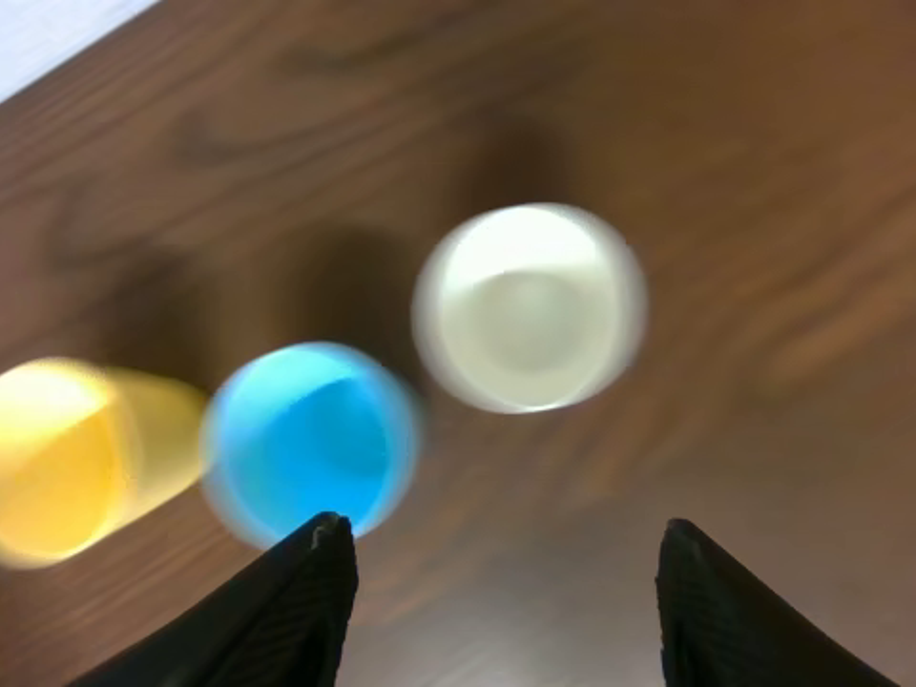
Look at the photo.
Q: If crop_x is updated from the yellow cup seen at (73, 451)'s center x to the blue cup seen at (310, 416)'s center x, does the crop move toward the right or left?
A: right
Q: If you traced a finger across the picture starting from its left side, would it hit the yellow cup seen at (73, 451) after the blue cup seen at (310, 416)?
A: no
